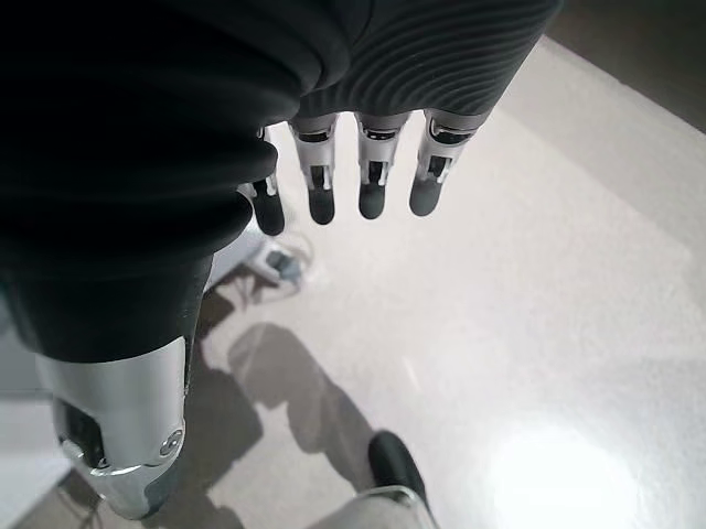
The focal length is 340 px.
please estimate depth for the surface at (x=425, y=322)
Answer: It's 60.7 centimeters away.
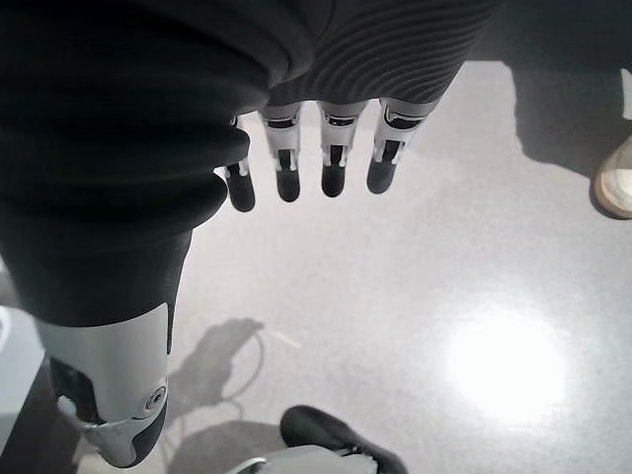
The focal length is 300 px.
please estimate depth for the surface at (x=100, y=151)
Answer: It's 4.2 centimeters away.
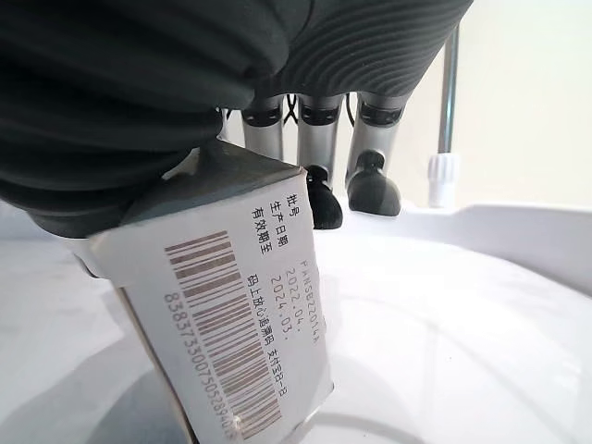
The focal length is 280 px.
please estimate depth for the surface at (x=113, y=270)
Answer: It's 5.9 centimeters away.
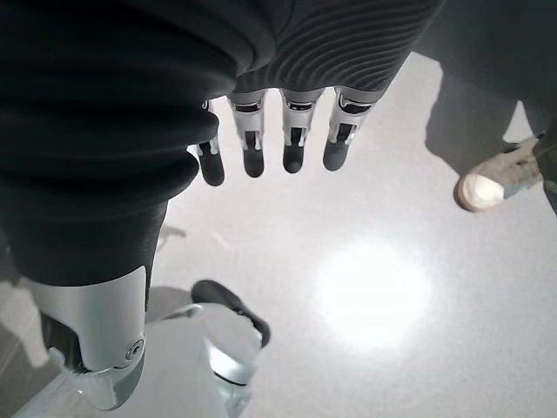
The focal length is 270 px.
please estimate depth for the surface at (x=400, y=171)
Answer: It's 64.9 centimeters away.
